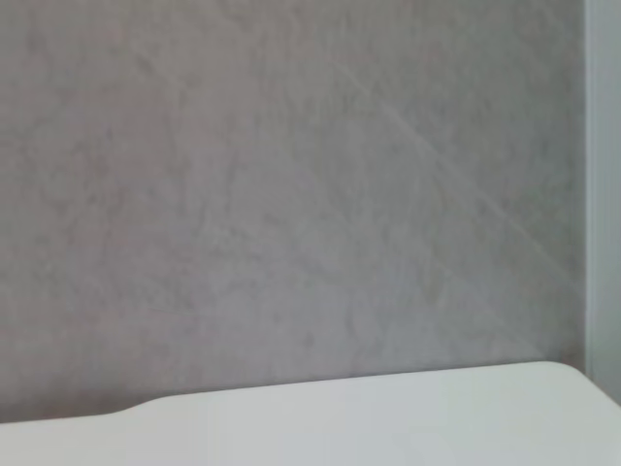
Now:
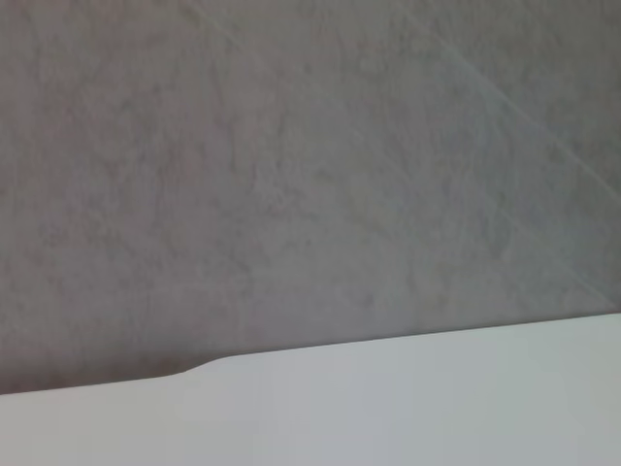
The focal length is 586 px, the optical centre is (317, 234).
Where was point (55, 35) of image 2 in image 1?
[10, 77]
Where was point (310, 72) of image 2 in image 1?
[257, 123]
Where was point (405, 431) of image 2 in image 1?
out of view
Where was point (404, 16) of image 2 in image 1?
[346, 78]
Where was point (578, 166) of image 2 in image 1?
[505, 221]
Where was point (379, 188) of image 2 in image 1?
[321, 235]
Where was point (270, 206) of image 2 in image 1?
[215, 248]
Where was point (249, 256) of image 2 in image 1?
[193, 297]
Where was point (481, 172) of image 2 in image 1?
[416, 223]
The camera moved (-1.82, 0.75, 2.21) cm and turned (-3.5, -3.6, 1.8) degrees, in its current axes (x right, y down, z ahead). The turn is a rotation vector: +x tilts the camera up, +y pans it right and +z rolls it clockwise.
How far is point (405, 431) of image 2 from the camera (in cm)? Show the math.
Same point in image 1: out of view, so can't triangulate
Depth by eye ≈ 42.1 cm
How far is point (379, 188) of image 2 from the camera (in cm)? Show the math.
Same point in image 1: (321, 235)
Lens distortion: small
Without the rotation = (321, 235) rotated by (3.5, 3.6, -1.8) degrees = (357, 198)
Disparity in x = 357 − 379 = -22 px
Pixels from centre = 357 − 317 = 40 px
Depth = (focal length × move right − pixels from centre × move ahead) ÷ disparity = (586 × (-1.82) − 40 × 2.21) ÷ (-22) = (-1066.52 − 88.4) ÷ (-22) = -1154.92 ÷ (-22) = 52.5 cm
